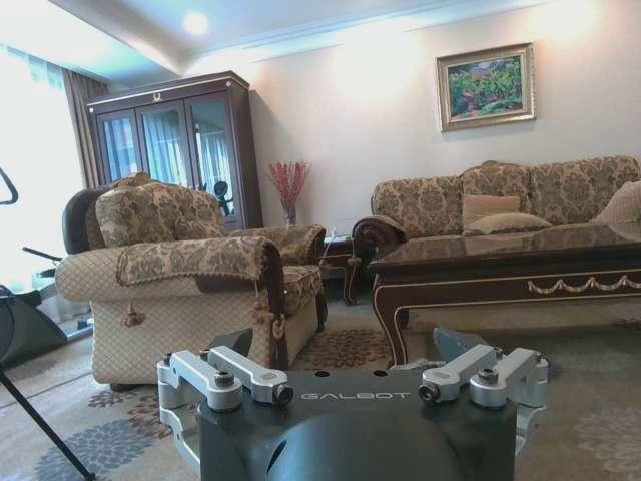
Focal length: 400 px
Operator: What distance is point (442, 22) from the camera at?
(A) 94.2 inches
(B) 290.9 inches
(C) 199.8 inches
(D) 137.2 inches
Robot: D
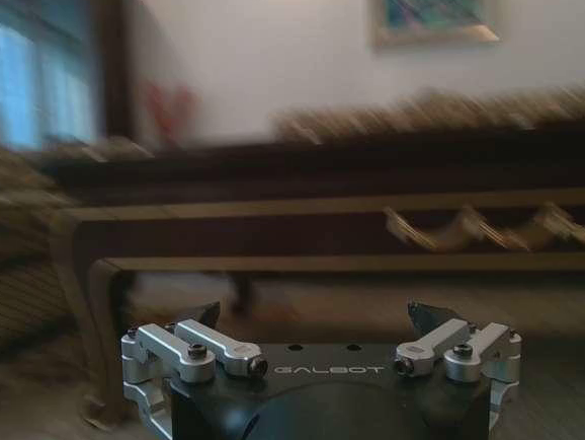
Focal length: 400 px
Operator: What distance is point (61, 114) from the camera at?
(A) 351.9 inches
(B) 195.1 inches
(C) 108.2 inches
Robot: C
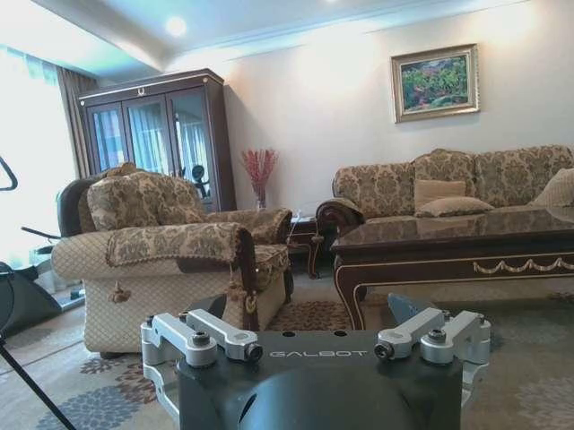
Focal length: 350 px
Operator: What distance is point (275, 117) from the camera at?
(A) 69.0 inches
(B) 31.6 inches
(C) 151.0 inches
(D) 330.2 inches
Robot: C
